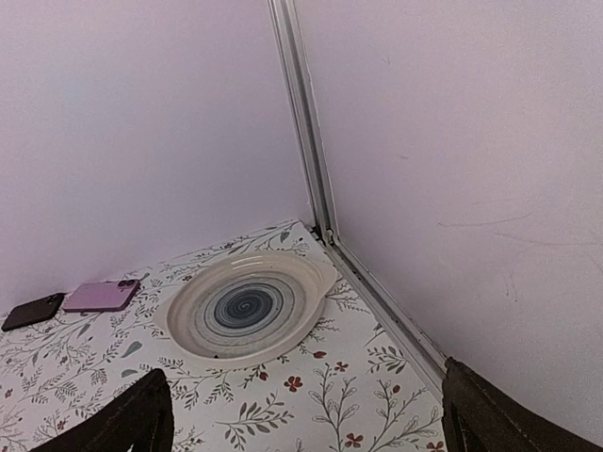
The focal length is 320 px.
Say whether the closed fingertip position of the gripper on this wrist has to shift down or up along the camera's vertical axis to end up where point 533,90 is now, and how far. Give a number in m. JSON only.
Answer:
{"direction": "up", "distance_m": 0.120}

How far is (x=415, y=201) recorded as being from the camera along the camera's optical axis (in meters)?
0.283

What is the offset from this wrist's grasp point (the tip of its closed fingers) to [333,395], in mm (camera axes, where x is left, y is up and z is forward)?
(-24, -92, 150)

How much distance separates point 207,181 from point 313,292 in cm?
25.3

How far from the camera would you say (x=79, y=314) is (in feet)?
1.331

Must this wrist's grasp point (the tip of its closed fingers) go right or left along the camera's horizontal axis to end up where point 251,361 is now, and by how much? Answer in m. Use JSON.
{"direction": "left", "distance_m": 0.048}

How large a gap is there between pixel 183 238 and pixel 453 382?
0.489 meters

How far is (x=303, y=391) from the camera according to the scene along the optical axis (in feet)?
0.832

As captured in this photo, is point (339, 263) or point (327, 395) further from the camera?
point (339, 263)

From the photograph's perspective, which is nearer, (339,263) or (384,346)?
(384,346)

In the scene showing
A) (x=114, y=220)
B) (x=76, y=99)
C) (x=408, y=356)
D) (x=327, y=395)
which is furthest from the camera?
(x=114, y=220)

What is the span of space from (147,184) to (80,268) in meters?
0.206

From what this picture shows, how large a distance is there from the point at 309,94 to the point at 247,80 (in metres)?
0.096

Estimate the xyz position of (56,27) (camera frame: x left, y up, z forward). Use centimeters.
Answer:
(37.0, 29.5, 31.8)

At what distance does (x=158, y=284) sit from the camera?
44.7 cm

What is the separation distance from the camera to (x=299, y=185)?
53.1 centimetres

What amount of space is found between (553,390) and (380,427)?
131mm

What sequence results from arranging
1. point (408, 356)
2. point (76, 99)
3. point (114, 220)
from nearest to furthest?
point (408, 356) < point (76, 99) < point (114, 220)

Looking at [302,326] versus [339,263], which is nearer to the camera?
[302,326]

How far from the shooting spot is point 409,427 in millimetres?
201

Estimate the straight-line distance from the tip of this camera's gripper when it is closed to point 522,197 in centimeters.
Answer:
15.7

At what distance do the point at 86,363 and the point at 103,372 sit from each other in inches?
1.54

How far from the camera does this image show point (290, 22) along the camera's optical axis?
1.317 ft

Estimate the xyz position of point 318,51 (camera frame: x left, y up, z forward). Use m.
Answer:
(-0.021, 0.223, 0.374)

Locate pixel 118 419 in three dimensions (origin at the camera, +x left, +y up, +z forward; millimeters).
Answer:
(47, -50, 62)

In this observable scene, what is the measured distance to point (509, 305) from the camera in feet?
0.621

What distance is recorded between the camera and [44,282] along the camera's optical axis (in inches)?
17.85
